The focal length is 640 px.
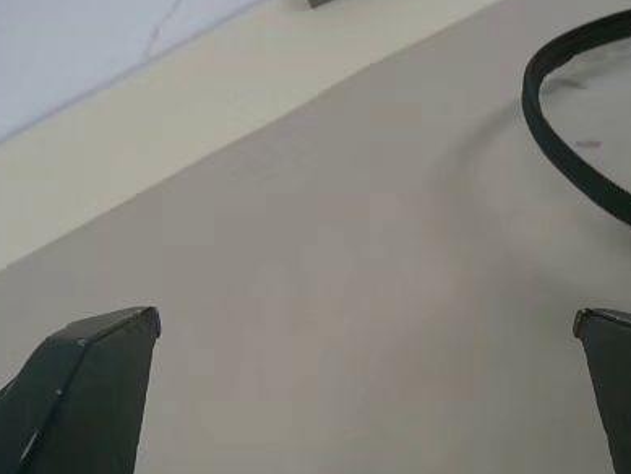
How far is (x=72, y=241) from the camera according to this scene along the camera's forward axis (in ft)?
1.337

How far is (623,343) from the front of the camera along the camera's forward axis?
0.290 ft

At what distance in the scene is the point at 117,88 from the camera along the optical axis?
1.863ft

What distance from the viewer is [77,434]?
0.223 ft

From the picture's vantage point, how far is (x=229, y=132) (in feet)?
1.404

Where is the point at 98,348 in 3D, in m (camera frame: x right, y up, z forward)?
(-0.026, -0.014, 0.076)

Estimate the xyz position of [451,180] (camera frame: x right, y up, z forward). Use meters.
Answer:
(0.062, 0.025, 0.295)

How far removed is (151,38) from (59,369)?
53.7cm

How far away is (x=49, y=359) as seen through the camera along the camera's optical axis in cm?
7.2

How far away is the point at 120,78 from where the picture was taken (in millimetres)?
575

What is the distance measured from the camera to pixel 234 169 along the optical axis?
1.280 ft

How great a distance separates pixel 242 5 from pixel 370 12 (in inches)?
5.71

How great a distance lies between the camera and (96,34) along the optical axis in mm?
546

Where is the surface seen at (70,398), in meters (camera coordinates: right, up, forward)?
(-0.026, -0.017, 0.067)
